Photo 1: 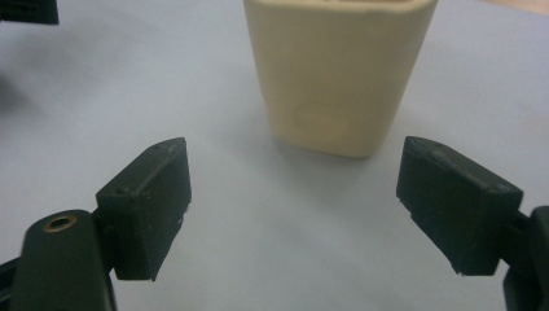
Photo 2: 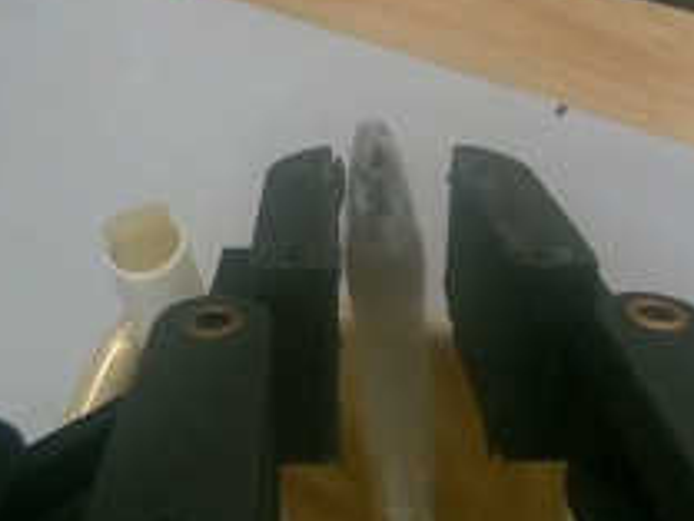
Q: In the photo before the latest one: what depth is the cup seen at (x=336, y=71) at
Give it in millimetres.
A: It's 131 mm away.
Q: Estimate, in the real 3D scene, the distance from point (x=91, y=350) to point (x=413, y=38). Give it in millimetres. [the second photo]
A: That's roughly 205 mm.
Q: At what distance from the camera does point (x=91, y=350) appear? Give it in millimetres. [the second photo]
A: The depth is 248 mm.
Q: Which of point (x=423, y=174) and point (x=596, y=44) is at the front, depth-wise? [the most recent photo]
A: Point (x=423, y=174).
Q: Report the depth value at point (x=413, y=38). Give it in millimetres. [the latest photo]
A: 343 mm from the camera.
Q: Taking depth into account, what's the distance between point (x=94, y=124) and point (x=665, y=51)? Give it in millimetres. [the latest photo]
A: About 256 mm, straight-line.
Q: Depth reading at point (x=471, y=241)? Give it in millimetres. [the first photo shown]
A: The depth is 70 mm.
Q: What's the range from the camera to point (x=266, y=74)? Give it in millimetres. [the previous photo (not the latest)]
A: The camera is 149 mm from point (x=266, y=74).
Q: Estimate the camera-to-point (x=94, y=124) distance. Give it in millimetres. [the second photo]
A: Approximately 305 mm.
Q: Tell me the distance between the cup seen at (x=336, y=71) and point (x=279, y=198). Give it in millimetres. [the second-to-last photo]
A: Around 92 mm, point to point.
